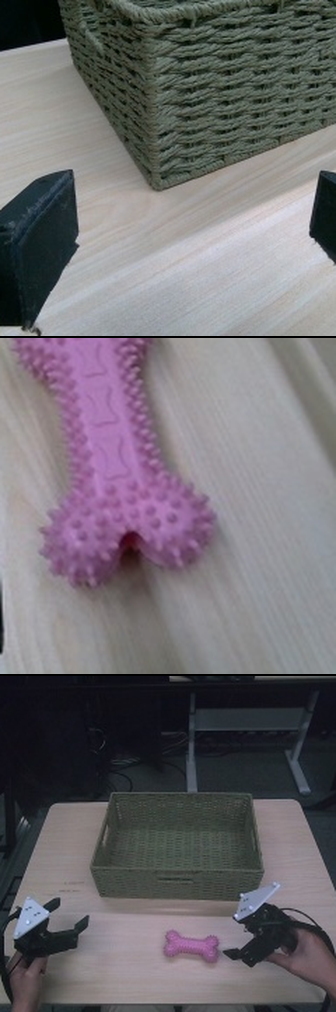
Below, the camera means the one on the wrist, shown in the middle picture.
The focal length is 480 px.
Relative to the camera, the bone at (113, 428) sits at a depth of 166 millimeters.
A string stretched from the bone at (113, 428) to the point at (146, 594) would measure 60 millimeters.
The point at (124, 424) has a depth from the camera of 167 millimeters.
distance from the point at (301, 407) to the point at (306, 455) is roughly 22 millimeters
Taking depth into account, the point at (233, 499) and the point at (16, 477) are 86 millimeters apart.
In this image, the depth of the point at (306, 455) is roughly 195 millimeters.
The point at (146, 594) lies at roughly 173 millimeters from the camera.
The estimated depth of the point at (233, 499) from the camera is 188 millimeters.
